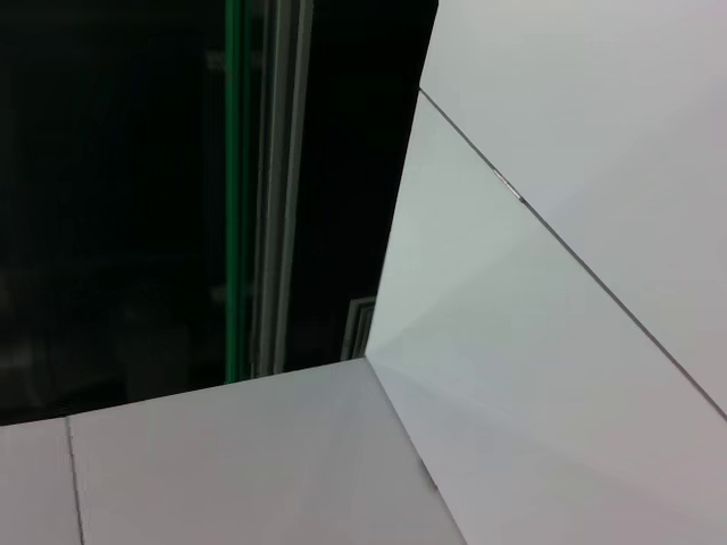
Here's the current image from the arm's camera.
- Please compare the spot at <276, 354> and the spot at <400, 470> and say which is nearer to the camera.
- The spot at <400, 470>.
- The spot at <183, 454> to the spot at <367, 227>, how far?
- 98.6 cm.
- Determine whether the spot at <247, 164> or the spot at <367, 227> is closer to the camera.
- The spot at <247, 164>.
